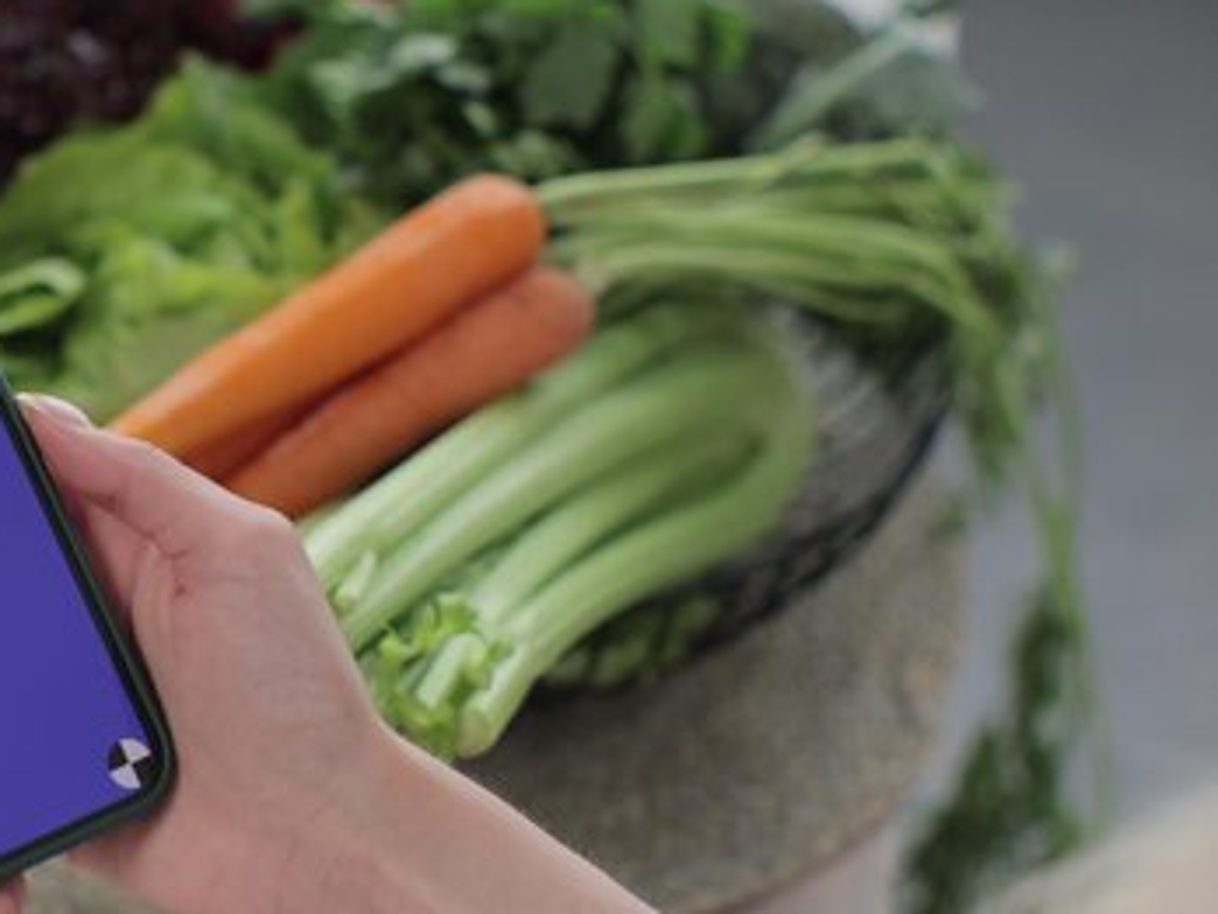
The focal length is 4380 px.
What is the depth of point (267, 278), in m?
1.204
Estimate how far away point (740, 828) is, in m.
1.163
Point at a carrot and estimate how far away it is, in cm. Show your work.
Pixel: (348, 316)
Endpoints: (145, 439), (533, 201)
Apparent size = √((533 - 145)² + (439 - 201)²) = 455 px
True size ≈ 12.1 cm
Depth = focal length · true size / apparent size = 4380 · 12.1 / 455 = 116.5 cm
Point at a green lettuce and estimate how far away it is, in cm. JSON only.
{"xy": [152, 239], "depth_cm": 120.0}
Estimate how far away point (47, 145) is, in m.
1.240
